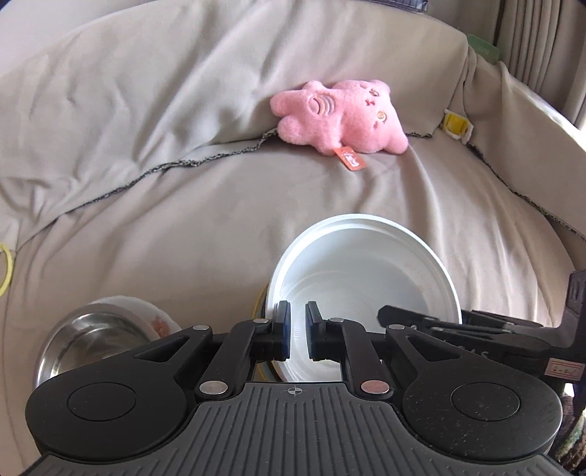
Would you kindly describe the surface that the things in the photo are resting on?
They are resting on a pale beige fabric surface with dark seams.
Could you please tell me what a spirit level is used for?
A spirit level is used to check whether a surface is perfectly horizontal or vertical.
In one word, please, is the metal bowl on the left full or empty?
Empty
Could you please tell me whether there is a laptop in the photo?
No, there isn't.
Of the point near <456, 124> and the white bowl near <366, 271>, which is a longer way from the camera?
point near <456, 124>
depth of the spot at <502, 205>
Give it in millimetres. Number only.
420
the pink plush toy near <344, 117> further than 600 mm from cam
no
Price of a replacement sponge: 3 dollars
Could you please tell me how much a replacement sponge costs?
A replacement sponge costs 3 dollars.
